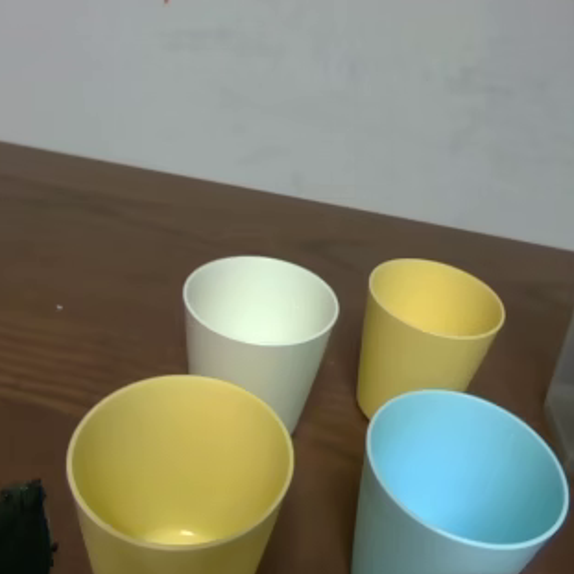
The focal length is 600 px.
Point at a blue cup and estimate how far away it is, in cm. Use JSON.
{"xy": [464, 490], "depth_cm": 27.1}
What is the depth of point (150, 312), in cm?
41.0
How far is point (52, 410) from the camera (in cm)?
32.2
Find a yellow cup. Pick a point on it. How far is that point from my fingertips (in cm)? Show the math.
Where the fingertips would meet: at (317, 508), depth ≈ 9.5 cm
Yellow cup: at (432, 310), depth ≈ 35.8 cm
Ahead = object depth - fingertip depth = 35.8 - 9.5 = 26.3 cm
Right of the fingertips ≈ 6.6 cm
Down from the fingertips ≈ -2.5 cm
Total distance = sqrt(ahead^2 + right^2 + down^2) = sqrt(26.3^2 + 6.6^2 + (-2.5)^2) = 27.2 cm
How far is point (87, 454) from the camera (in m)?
0.212
